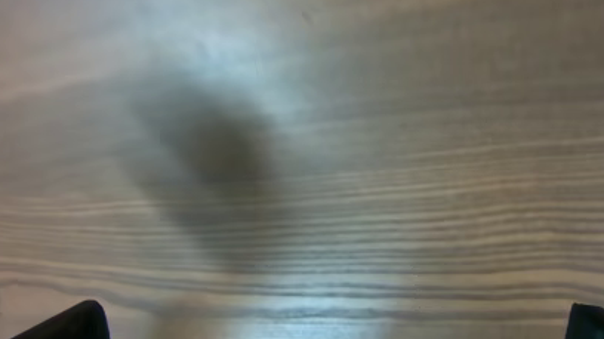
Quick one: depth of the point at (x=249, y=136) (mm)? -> 465 mm
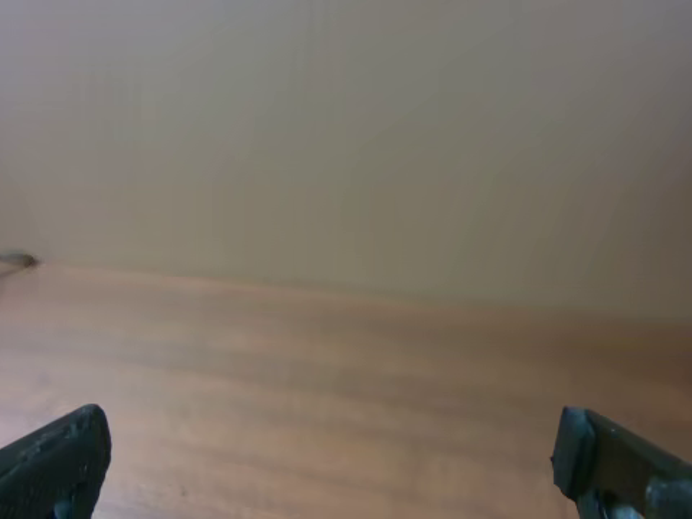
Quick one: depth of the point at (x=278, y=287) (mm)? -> 685 mm
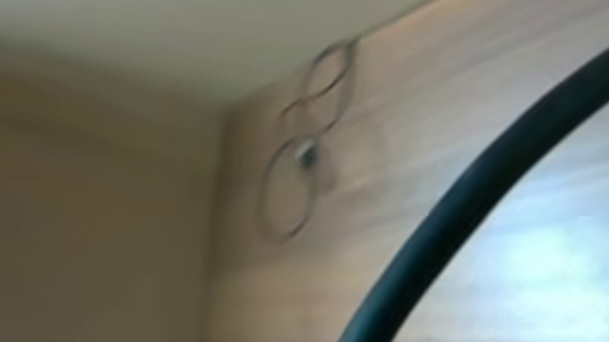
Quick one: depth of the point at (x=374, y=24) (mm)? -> 855 mm
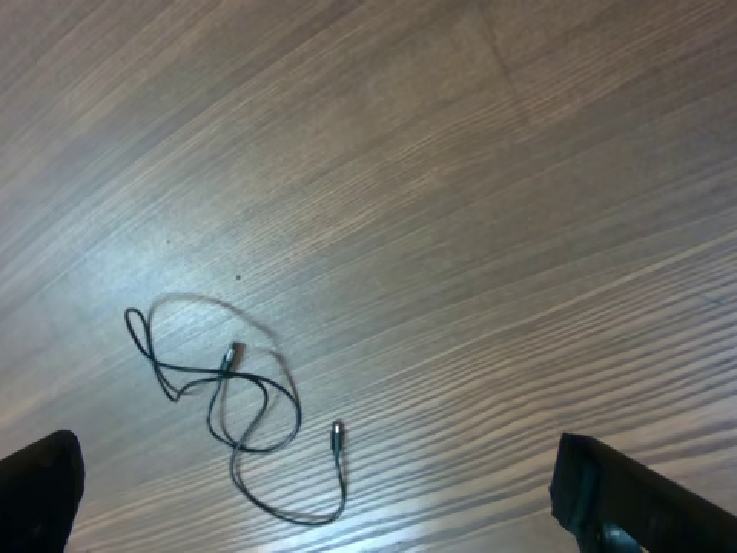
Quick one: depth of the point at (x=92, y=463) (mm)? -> 498 mm
